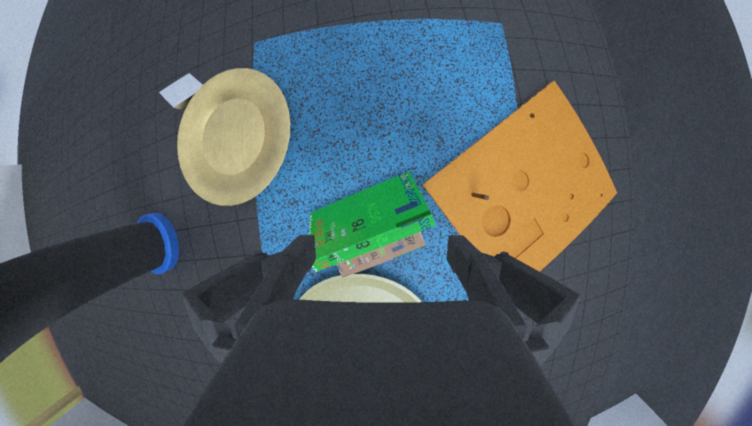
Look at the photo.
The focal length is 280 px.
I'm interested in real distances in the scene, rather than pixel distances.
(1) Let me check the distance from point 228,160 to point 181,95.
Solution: 0.12 metres
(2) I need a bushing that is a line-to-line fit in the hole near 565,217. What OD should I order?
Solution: 0.01 metres
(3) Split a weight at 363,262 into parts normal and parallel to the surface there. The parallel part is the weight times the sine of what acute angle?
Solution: 0 deg
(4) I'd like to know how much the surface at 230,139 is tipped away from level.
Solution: 0 deg
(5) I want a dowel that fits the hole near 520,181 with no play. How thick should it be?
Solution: 0.02 metres
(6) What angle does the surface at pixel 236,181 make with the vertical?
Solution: 67 deg
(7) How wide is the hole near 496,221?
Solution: 0.04 metres
